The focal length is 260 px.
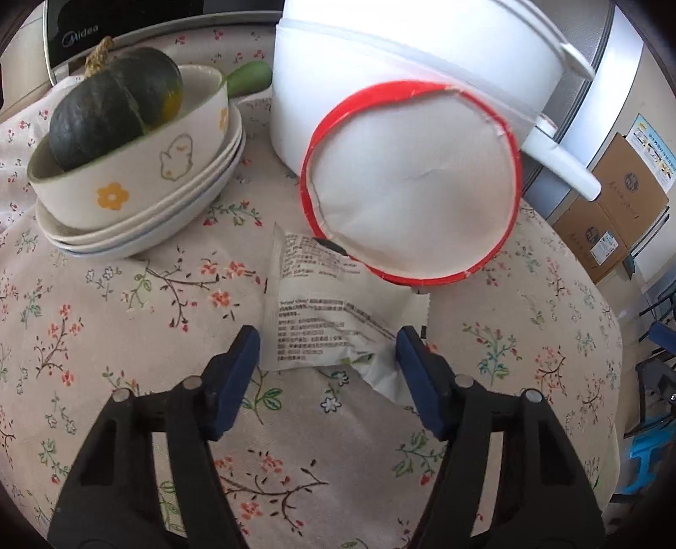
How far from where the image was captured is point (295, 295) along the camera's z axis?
0.127 metres

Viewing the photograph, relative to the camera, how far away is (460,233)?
12.8 cm

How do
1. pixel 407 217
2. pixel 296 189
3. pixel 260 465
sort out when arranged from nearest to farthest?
pixel 260 465
pixel 407 217
pixel 296 189

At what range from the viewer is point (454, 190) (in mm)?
117

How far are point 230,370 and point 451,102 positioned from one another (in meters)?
0.143

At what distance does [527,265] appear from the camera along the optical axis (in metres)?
0.198

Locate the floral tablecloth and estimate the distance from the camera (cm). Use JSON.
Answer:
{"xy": [127, 304], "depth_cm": 11.7}

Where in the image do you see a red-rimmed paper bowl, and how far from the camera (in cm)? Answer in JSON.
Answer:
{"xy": [412, 186], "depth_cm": 12.4}

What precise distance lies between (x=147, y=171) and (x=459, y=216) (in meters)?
0.158

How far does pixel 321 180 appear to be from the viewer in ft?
0.432

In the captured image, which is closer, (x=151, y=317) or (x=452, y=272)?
(x=151, y=317)

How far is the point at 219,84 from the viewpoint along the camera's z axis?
0.120 metres

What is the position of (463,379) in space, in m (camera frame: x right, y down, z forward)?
(0.047, 0.039, 0.074)

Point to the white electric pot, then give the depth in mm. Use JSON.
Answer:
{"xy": [380, 51], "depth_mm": 89}

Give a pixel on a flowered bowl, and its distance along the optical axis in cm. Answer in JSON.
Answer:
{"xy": [140, 169], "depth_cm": 9.1}

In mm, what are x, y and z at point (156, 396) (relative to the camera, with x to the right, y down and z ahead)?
(-59, 45, 68)

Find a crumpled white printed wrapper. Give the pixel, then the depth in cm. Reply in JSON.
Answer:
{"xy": [321, 313], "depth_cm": 11.8}

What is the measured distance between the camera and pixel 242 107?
246 millimetres

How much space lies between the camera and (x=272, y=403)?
0.107 meters

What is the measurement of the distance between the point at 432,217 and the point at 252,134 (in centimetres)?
18.4

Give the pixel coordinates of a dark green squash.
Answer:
(110, 106)

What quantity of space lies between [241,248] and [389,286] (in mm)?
89

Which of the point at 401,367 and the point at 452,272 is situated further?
the point at 452,272
